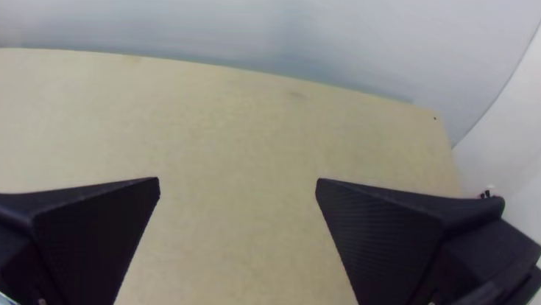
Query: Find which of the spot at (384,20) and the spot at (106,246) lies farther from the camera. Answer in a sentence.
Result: I'd go with the spot at (384,20).
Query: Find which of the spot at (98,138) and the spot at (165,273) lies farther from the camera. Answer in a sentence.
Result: I'd go with the spot at (98,138).
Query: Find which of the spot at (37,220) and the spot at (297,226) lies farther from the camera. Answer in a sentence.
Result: I'd go with the spot at (297,226).
